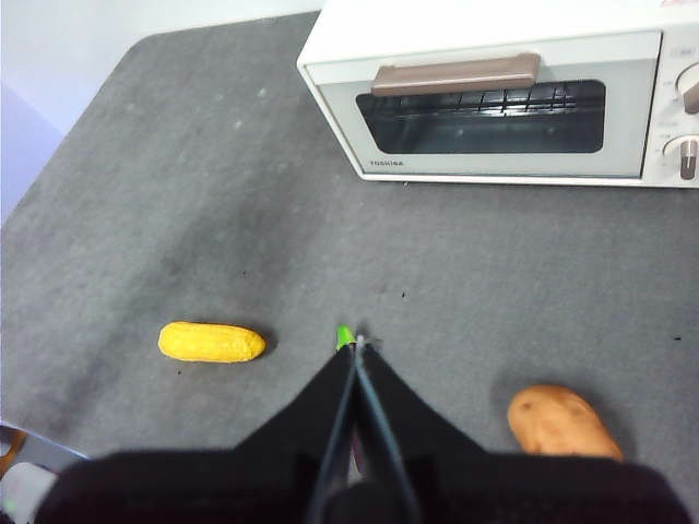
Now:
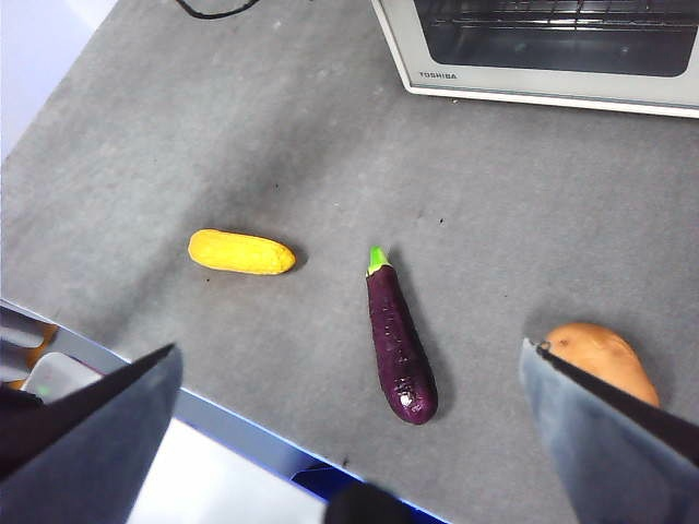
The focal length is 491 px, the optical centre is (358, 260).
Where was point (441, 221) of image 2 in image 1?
[403, 295]
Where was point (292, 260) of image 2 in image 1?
[262, 345]
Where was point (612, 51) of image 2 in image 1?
[540, 132]
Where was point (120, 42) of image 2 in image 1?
[89, 147]
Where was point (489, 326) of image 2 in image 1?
[458, 396]
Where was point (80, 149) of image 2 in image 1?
[49, 251]
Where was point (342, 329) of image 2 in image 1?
hidden
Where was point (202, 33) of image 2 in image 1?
[167, 135]
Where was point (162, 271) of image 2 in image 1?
[132, 367]
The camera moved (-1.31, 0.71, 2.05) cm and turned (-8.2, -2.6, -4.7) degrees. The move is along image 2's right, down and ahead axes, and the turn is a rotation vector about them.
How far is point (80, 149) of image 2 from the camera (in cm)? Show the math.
Same point in image 1: (49, 251)
Lens distortion: small
Corrected for the turn = (49, 251) rotated by (8.2, 2.6, 4.7) degrees = (79, 157)
Shift in y = 157 − 149 = 8 px, too small to triangulate
Estimated depth ≈ 76.4 cm
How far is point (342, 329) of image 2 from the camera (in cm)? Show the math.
Same point in image 1: hidden, so can't triangulate
Estimated depth ≈ 49.0 cm
